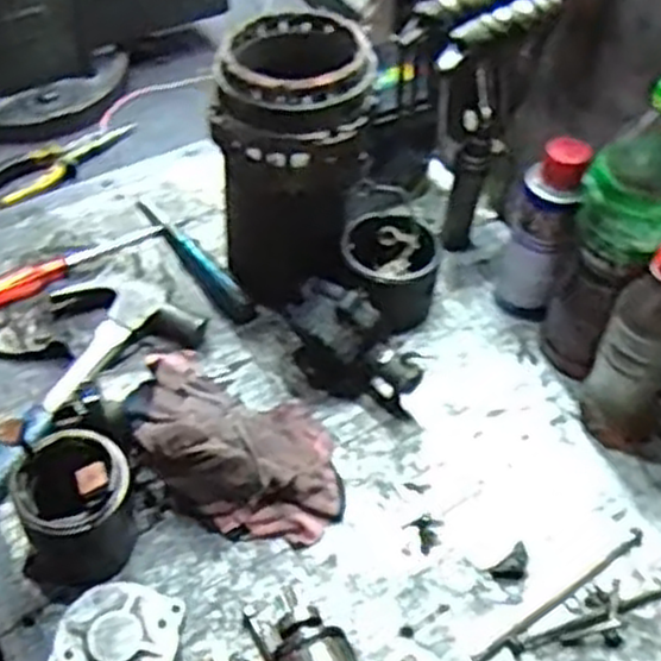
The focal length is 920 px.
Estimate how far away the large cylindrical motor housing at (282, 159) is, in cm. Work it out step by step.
Endpoints: (309, 11), (261, 305)
Actual size ≈ 25.8 cm
Size in the image = √((309 - 261)² + (305 - 11)²) = 298 px
Depth = focal length · actual size / size in the image = 920 · 25.8 / 298 = 79.7 cm
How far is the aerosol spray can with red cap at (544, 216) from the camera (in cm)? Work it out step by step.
Endpoints: (564, 135), (522, 319)
Actual size ≈ 15.8 cm
Size in the image = √((564 - 522)² + (319 - 135)²) = 189 px
Depth = focal length · actual size / size in the image = 920 · 15.8 / 189 = 76.9 cm
